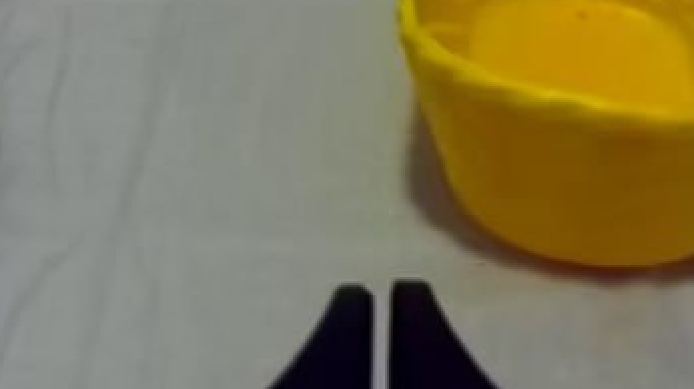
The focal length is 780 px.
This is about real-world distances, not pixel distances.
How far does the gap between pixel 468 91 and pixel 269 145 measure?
0.138 m

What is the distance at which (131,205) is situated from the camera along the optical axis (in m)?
0.337

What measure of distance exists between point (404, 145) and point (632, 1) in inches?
6.56

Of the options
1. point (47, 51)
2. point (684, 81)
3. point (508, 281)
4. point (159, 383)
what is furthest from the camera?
point (47, 51)

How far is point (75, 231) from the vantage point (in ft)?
1.075

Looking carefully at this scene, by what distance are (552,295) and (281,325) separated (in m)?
0.108

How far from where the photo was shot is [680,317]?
293mm

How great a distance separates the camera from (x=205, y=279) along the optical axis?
1.027 ft

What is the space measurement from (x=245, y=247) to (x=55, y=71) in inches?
6.44

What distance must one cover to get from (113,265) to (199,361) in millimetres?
61

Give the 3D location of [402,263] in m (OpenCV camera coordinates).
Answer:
(0.022, 0.028, 0.317)

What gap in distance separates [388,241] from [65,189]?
150 millimetres

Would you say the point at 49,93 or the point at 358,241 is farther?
the point at 49,93

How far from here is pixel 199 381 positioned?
11.11 inches

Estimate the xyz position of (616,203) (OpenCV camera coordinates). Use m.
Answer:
(0.094, 0.004, 0.261)

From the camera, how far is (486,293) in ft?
1.002

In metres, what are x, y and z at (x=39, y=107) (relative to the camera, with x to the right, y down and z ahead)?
(-0.160, -0.043, 0.379)

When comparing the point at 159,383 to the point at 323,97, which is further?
the point at 323,97

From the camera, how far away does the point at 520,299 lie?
11.93 inches

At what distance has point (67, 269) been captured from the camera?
1.036 feet

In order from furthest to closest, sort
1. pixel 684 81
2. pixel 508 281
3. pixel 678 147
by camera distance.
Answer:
pixel 684 81
pixel 508 281
pixel 678 147

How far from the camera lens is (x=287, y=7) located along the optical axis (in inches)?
16.82

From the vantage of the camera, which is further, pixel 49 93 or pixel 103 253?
pixel 49 93
